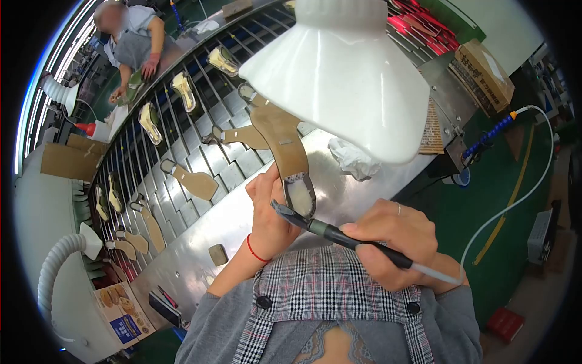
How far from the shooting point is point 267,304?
0.194 m

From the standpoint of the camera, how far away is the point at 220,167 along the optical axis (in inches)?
20.30

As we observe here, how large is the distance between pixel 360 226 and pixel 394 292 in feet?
0.425

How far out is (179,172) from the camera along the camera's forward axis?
0.522 m

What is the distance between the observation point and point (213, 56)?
0.506 metres

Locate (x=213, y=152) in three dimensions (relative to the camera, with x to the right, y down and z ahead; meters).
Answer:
(-0.264, -0.106, 0.524)

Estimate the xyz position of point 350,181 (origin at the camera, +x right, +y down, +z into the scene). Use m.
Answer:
(0.120, -0.012, 0.423)

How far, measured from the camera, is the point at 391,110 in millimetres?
94

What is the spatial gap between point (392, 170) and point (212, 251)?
509mm

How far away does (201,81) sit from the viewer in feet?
2.758

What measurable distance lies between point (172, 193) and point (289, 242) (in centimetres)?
51.8

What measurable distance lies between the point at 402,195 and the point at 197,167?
0.829 metres

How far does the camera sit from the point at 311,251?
28.3cm

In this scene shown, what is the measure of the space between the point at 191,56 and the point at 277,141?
0.863 meters

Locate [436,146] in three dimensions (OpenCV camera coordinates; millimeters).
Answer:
(370, -108, 394)

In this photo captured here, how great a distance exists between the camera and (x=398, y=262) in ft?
0.417

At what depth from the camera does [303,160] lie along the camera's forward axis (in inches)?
8.78

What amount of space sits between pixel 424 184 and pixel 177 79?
1.095 meters
